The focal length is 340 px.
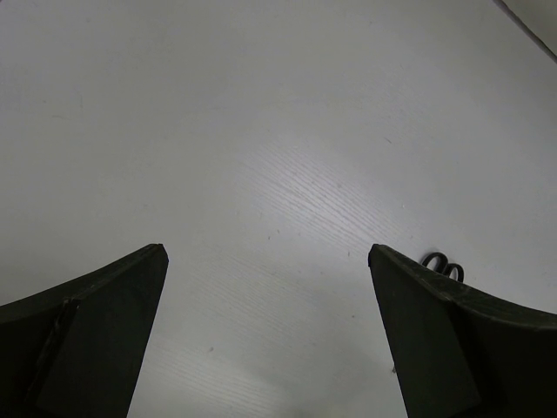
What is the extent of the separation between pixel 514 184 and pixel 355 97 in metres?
0.27

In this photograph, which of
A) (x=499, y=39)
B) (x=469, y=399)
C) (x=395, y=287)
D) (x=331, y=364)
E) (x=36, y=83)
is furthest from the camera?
(x=499, y=39)

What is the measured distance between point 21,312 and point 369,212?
0.37m

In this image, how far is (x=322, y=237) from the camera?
1.268 ft

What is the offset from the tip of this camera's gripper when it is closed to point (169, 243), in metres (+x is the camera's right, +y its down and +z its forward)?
(-0.105, 0.013, 0.188)

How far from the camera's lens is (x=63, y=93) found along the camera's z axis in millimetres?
314

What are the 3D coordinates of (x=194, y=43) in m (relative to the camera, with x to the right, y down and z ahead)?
(-0.090, -0.177, 0.352)

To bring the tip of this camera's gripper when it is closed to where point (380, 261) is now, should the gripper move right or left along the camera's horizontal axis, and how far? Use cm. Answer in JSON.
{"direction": "right", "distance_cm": 4.6}

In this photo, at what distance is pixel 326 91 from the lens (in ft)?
1.29

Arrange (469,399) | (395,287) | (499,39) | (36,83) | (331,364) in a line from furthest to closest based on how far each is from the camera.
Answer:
1. (499,39)
2. (331,364)
3. (36,83)
4. (395,287)
5. (469,399)

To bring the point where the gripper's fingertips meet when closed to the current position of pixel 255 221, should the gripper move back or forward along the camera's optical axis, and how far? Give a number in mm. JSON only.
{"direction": "forward", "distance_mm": 215}

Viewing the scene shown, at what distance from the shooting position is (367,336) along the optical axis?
40.0 cm

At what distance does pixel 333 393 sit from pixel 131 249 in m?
0.27

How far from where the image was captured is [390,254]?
0.416 feet

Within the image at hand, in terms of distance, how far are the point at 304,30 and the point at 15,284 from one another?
390 millimetres

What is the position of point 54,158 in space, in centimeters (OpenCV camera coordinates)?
(-20.9, -5.1, 31.0)

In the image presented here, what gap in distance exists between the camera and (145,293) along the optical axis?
127 millimetres

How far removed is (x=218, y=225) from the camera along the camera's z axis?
353mm

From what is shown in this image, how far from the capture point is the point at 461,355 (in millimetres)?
76

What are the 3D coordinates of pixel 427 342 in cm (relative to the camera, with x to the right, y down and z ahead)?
(4.0, 3.5, 9.3)

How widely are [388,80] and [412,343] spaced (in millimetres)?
389

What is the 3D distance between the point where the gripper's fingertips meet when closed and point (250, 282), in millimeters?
220

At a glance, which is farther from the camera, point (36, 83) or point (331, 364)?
point (331, 364)

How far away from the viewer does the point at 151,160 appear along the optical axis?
0.34 meters

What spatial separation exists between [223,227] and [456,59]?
0.38 meters

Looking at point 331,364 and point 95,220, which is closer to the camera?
point 95,220
